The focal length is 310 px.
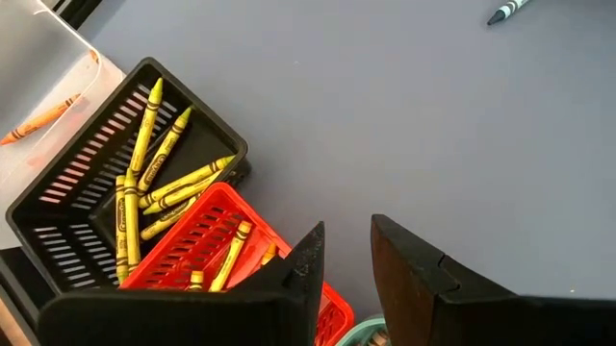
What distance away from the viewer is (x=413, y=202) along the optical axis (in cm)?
21.7

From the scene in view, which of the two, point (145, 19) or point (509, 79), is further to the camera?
point (145, 19)

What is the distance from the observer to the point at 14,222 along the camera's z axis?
215 millimetres

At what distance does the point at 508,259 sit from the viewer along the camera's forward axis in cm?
19.9

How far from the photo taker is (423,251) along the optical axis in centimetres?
7.6

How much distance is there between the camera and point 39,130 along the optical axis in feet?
0.960

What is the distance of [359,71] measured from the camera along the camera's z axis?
9.63 inches

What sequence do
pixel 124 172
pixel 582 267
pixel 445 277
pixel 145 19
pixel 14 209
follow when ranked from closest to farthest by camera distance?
pixel 445 277 < pixel 582 267 < pixel 14 209 < pixel 124 172 < pixel 145 19

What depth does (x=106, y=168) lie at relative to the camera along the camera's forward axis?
0.812ft

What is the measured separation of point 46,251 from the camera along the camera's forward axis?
0.698 ft

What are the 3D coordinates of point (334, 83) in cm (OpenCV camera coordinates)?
(1.9, -7.4, 24.7)

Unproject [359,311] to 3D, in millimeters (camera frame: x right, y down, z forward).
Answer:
(33, 92, 210)

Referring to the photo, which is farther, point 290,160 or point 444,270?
point 290,160

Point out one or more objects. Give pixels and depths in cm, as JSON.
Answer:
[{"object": "red bin", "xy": [196, 239], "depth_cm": 20.5}, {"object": "black bin", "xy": [58, 226], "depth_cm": 23.6}]

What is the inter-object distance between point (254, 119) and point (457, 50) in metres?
0.165

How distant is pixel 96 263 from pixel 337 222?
0.182 metres

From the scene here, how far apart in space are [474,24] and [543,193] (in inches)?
5.23

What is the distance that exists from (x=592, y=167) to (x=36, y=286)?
0.421 m
